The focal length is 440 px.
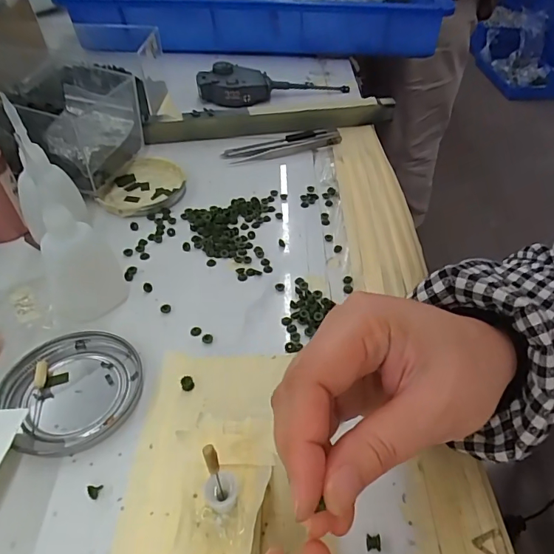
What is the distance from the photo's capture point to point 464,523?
0.22m

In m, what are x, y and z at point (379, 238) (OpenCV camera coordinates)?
(0.086, -0.032, 0.365)

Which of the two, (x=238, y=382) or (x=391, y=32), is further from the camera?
(x=391, y=32)

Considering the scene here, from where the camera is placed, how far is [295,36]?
0.65m

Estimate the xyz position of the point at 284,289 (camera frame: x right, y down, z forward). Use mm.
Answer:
(7, 10, 338)

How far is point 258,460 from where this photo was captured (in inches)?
8.45

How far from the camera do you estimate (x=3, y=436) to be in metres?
0.25

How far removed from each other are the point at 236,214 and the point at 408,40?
41.7cm

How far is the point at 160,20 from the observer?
0.64 metres

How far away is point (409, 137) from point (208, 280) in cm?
96.9

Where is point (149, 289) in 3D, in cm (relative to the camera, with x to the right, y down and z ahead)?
(-9.3, 0.9, 33.9)

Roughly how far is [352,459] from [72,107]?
0.42 meters

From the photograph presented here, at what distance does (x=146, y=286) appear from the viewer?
0.34m

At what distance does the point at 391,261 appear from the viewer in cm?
34.5

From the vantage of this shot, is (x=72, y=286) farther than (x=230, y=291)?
No

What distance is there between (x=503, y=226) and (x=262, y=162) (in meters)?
1.65

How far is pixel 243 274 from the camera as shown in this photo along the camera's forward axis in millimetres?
349

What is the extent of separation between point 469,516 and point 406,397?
109mm

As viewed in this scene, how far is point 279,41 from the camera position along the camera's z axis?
0.66 m

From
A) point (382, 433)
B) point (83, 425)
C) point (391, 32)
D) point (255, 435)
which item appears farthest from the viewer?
point (391, 32)

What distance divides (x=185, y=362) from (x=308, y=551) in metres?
0.17

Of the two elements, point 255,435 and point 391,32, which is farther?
point 391,32

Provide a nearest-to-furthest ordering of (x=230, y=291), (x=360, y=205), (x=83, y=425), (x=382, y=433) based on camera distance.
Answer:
(x=382, y=433) < (x=83, y=425) < (x=230, y=291) < (x=360, y=205)
